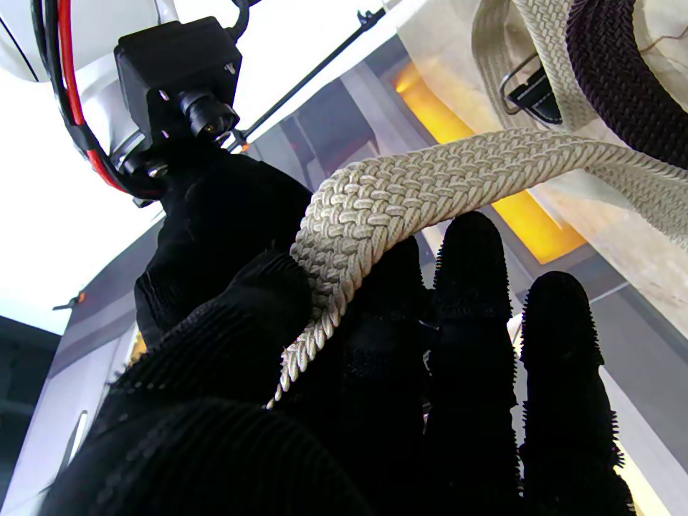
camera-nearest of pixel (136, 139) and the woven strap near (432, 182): woven strap near (432, 182)
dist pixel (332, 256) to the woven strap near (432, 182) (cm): 3
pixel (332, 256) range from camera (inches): 4
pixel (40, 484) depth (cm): 75
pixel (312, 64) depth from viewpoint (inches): 39
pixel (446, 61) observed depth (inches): 23
